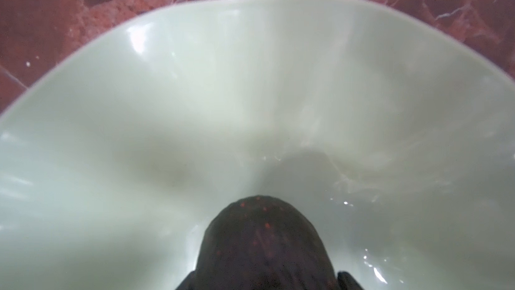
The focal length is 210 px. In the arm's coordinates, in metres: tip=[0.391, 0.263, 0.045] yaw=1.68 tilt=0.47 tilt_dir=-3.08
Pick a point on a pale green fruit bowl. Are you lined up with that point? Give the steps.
Pale green fruit bowl: at (310, 99)
Where the gripper would land: (262, 255)
Offset right in the image ≈ 0.019 m
Offset up in the image ≈ 0.071 m
Image right, in the arm's axes = (cos(yaw), sin(yaw)) = (cos(1.68), sin(1.68)) = (-0.109, 0.994)
Image up, in the arm's axes = (-sin(yaw), cos(yaw)) = (-0.994, -0.109)
Move = offset right * image right + offset up * image up = 0.019 * (-0.109, 0.994) + 0.071 * (-0.994, -0.109) = (-0.073, 0.011) m
Goal = tip + move = (0.391, 0.263) + (-0.073, 0.011) = (0.318, 0.274) m
Length of the move = sqrt((-0.073)^2 + 0.011^2) = 0.074 m
Lined up (within 0.02 m)? 0.074 >= 0.02, so no
